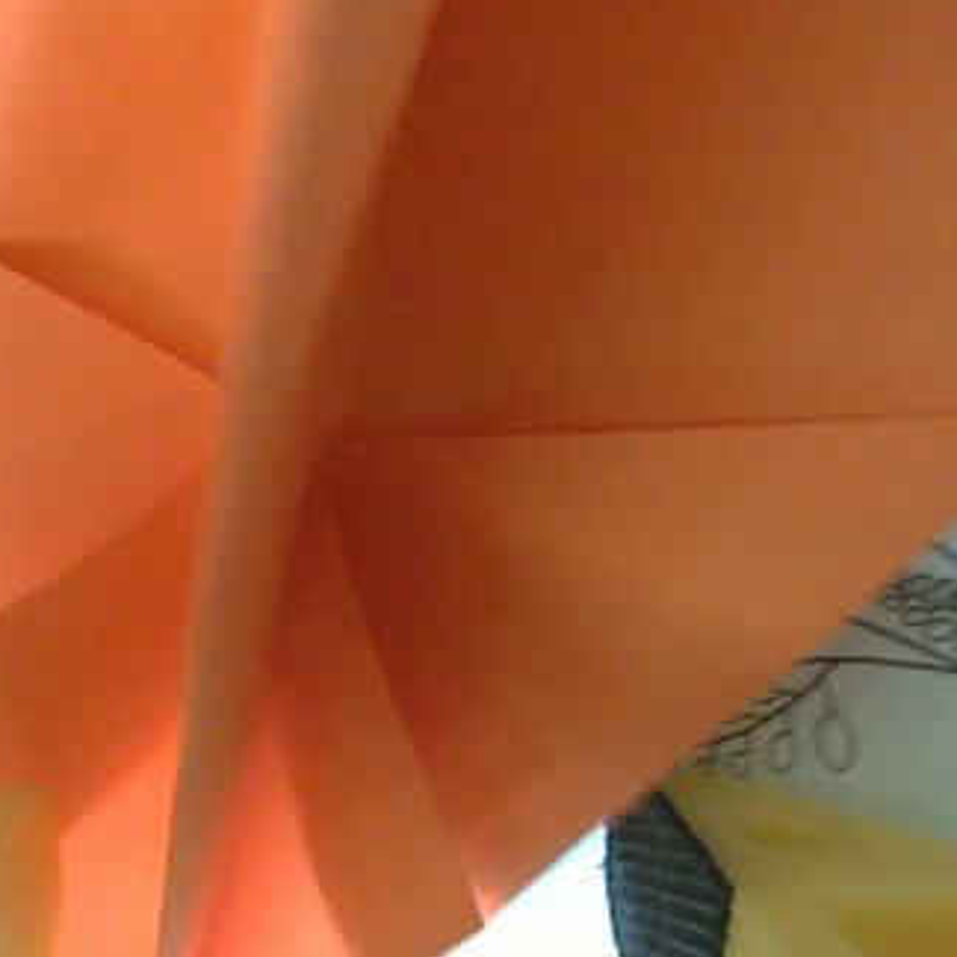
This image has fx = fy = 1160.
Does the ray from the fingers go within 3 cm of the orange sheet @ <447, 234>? No
